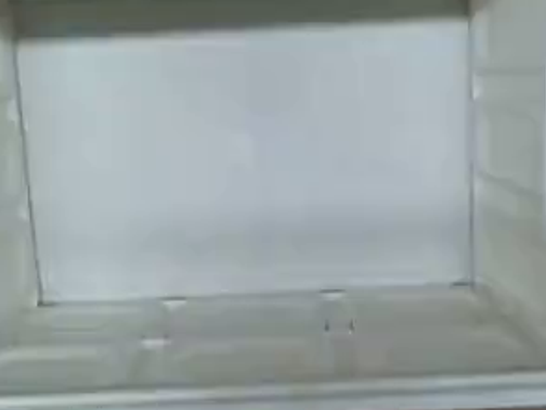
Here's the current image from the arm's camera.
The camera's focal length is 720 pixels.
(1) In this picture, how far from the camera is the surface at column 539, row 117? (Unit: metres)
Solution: 0.450
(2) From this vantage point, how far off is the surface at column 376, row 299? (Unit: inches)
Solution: 22.7
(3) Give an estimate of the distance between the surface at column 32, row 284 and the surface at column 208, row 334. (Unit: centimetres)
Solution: 17.9
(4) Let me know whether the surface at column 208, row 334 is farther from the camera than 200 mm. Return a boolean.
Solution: true
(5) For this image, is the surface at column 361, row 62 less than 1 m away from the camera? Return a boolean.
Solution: true
